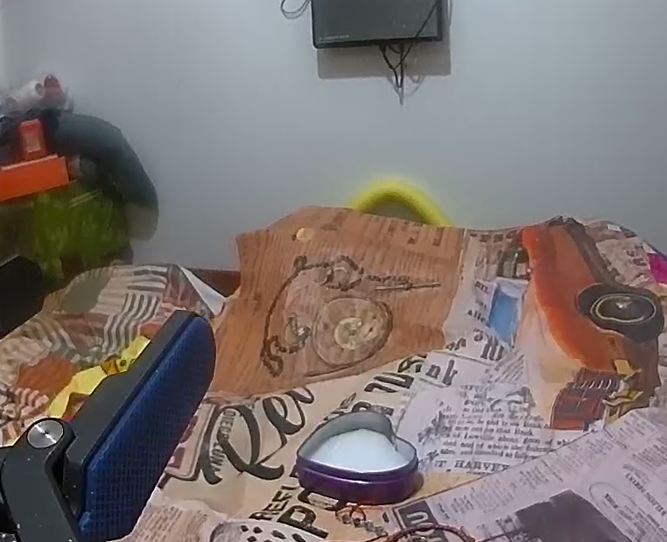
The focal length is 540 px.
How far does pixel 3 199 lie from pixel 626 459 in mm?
1752

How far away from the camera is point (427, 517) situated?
401 mm

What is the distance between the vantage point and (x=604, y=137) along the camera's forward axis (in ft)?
4.704

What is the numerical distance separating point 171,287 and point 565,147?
1.178 m

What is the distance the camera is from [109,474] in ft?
0.264

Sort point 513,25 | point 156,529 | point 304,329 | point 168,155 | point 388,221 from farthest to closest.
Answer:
point 168,155
point 513,25
point 388,221
point 304,329
point 156,529

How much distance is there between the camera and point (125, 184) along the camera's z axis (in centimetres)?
181.8

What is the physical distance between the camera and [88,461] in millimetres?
78

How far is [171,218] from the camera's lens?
1962 mm

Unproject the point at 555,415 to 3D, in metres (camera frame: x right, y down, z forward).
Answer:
(0.210, 0.150, 0.489)

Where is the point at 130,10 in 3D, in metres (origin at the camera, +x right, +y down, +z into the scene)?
(-0.779, -0.889, 1.708)

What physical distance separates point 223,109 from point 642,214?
141.8cm

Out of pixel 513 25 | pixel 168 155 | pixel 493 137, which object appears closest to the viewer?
pixel 513 25

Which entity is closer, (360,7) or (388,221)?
(388,221)

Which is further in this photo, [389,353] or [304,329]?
[304,329]

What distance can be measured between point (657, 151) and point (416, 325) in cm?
114.6

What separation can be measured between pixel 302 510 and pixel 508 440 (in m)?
0.200

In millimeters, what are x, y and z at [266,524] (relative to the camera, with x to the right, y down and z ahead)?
(-60, 202, 396)

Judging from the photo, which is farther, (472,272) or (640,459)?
(472,272)

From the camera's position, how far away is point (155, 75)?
1.769m

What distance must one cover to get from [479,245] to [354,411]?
577mm

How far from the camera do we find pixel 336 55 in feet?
5.153

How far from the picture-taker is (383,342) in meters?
0.790
